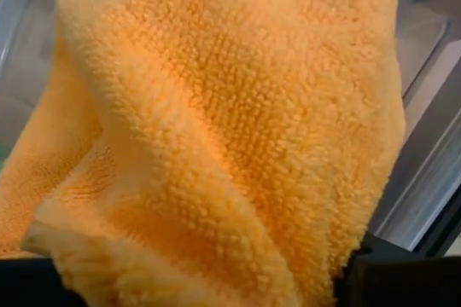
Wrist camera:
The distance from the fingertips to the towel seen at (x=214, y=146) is 4.9 cm.
